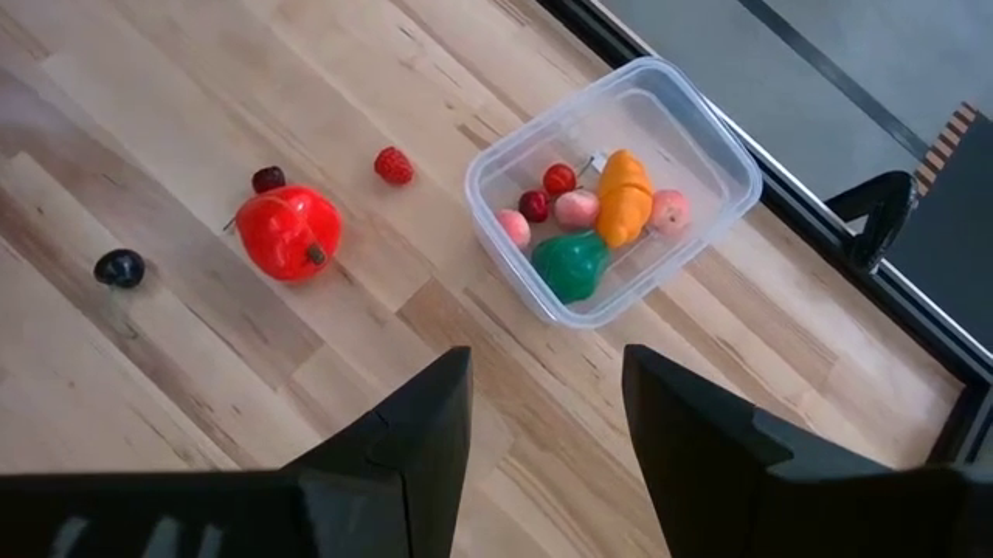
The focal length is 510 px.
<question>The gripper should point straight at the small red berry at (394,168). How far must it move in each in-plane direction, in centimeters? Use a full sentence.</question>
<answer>Depth aside, aligning with the small red berry at (394,168) needs a move of 9.0 centimeters left and 0.5 centimeters up.</answer>
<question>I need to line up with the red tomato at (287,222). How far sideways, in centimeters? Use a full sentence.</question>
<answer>The left-right offset of the red tomato at (287,222) with respect to the end effector is 14.0 centimeters left.</answer>
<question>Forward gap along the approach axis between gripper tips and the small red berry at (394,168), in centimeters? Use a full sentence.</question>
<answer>Moving straight along its axis, the tool tip reaches the level of the small red berry at (394,168) after 26.1 centimeters.</answer>
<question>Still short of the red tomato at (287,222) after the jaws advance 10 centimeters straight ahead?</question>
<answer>Yes</answer>
